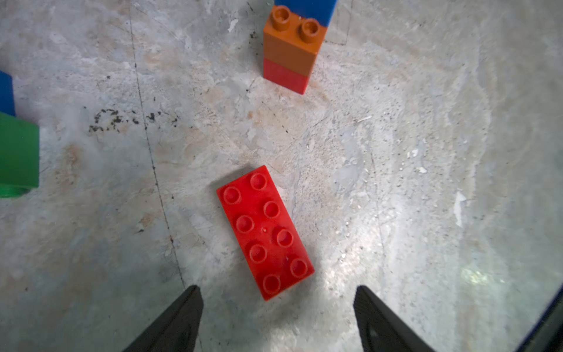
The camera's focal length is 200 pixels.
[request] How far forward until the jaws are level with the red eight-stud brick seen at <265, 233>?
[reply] 0.024 m
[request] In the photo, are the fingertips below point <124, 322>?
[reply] no
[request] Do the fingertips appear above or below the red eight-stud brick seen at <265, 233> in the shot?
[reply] below
